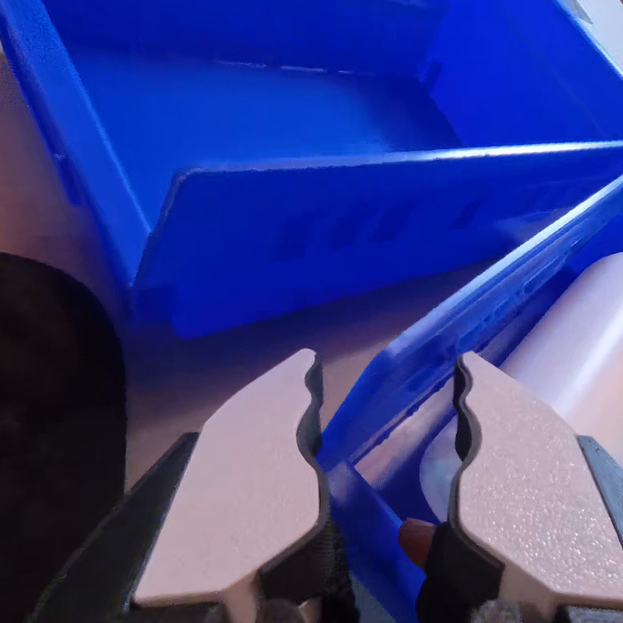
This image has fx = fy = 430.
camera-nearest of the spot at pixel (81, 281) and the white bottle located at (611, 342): The white bottle located at (611, 342).
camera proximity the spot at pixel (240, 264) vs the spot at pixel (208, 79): The spot at pixel (240, 264).
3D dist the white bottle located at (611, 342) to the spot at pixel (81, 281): 233 mm.
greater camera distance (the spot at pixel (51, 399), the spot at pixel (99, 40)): The spot at pixel (99, 40).
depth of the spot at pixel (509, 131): 316 mm.
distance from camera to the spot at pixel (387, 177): 149 mm.
